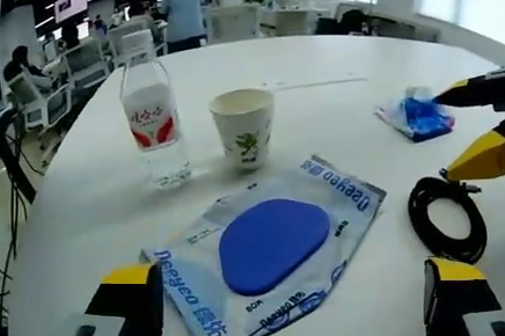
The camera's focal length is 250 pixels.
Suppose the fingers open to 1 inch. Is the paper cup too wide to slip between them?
yes
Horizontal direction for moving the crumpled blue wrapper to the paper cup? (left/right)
left
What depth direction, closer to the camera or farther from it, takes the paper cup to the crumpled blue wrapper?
farther
